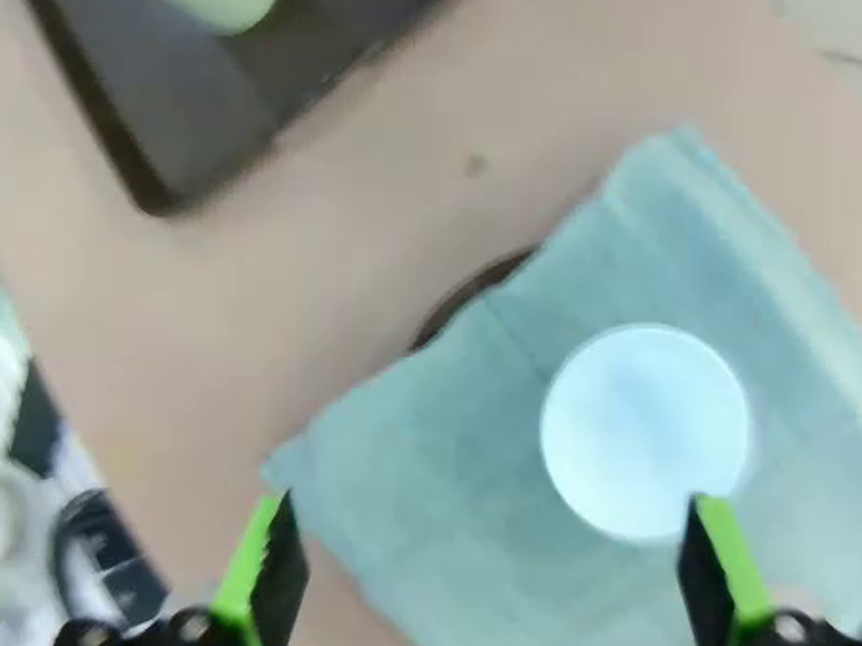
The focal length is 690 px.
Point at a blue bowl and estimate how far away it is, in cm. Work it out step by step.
Position in the image: (645, 432)
Opposite edges: (560, 498), (725, 361)
Span in pixels = √((725 − 560)² + (498 − 361)²) = 214 px
Real span ≈ 11.5 cm
Distance from the camera = focal length × real span / span in pixels = 690 × 11.5 / 214 = 37.1 cm
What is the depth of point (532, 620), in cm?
40.1
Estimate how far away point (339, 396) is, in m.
0.435
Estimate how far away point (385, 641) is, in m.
0.422
